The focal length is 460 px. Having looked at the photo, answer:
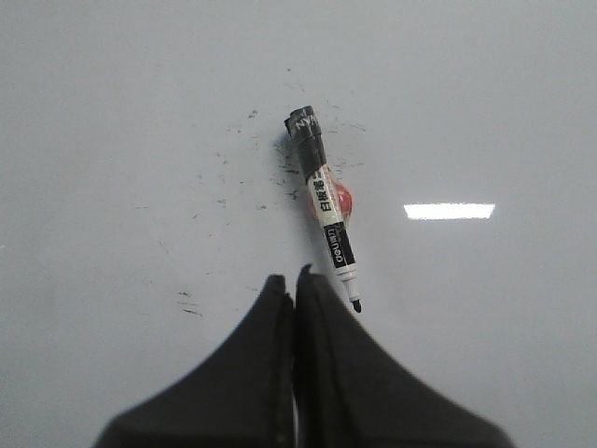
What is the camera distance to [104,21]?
338 millimetres

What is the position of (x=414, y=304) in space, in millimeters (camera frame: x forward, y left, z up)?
(321, -81, -71)

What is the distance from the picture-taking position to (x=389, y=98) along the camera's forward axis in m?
0.331

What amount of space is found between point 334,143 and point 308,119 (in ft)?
0.117

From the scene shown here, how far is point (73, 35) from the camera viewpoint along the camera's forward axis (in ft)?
1.108

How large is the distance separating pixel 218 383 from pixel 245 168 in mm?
263

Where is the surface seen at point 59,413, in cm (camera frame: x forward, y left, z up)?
(31.5, 16.4, -14.4)

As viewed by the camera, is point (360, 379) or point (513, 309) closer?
point (360, 379)

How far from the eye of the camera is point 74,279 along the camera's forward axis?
1.052ft

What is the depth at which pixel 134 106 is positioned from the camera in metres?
0.331

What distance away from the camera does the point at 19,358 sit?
318mm

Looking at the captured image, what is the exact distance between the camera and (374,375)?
0.243ft

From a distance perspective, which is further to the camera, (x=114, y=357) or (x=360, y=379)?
(x=114, y=357)

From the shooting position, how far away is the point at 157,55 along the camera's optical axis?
33.5 cm

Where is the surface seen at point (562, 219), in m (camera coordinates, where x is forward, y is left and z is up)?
(0.323, -0.184, -0.012)

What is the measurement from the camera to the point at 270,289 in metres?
0.114

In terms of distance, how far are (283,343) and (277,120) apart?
0.822ft

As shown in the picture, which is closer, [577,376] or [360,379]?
[360,379]

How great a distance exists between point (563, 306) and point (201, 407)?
327 millimetres

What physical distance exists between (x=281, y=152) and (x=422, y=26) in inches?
5.44
